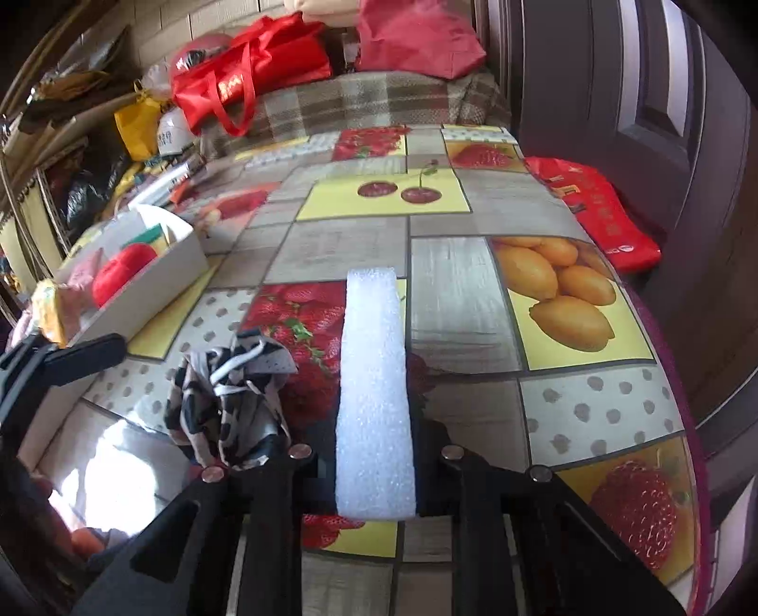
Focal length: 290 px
Suppose two grippers wait at opposite side edges of the image. Which one, left or right, has the shorter reach to the red plush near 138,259?
left

Which way, right or left, should the red plush be pushed, as seen from the camera, to bring it to the middle of the picture?
right

Would the red plush lead if the red plush and the white foam block near 374,446 got reeled in toward the camera together?
no

Assuming they are the same real size, which would fill less of this camera's frame, the red plush or the white foam block near 374,446?
the red plush

